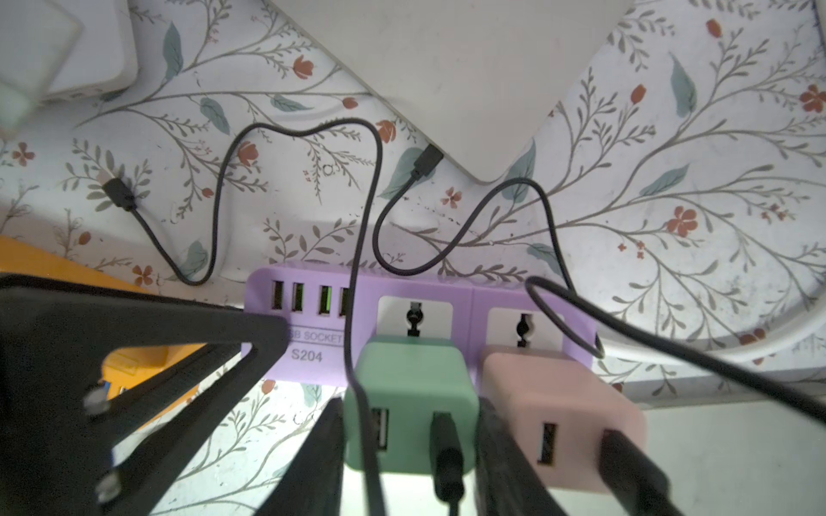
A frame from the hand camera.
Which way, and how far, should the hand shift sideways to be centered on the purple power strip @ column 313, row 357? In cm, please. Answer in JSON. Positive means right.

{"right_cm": -4.5}

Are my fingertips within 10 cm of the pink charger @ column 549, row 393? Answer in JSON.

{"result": true}

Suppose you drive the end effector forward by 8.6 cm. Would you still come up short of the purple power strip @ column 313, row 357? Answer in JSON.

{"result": false}

